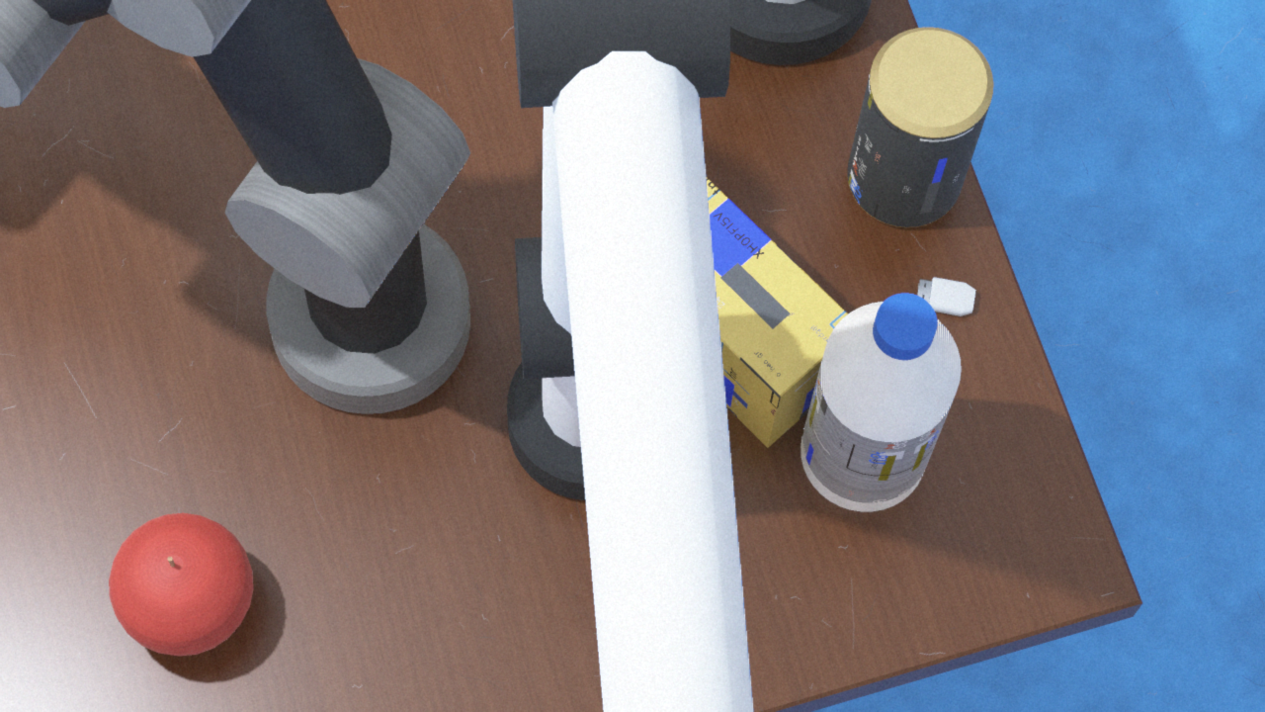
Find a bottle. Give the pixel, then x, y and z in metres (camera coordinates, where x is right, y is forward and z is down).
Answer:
[880,402], at (0.123, 1.304, 0.023)

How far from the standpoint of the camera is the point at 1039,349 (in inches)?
57.96

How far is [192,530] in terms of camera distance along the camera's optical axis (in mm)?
1352

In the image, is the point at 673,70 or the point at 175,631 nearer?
the point at 673,70

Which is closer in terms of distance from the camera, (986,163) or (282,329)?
(282,329)

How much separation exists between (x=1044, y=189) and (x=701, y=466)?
133.0 cm

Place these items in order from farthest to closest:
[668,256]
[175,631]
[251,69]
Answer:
[175,631] → [251,69] → [668,256]

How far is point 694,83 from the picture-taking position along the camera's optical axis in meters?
0.938

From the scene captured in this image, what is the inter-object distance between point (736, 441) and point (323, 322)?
0.235m

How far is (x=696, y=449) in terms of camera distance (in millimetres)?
917

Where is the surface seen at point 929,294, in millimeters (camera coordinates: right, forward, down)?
(166, 1477, -35)

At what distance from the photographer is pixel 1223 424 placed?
212.3 centimetres

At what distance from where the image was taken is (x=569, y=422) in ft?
4.516

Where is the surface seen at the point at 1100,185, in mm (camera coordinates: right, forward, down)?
(391, 2199, -142)

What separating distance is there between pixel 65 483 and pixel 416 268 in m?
0.232

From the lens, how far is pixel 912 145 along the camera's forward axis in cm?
140.0

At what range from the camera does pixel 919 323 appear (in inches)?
50.14

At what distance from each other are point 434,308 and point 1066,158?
918 millimetres
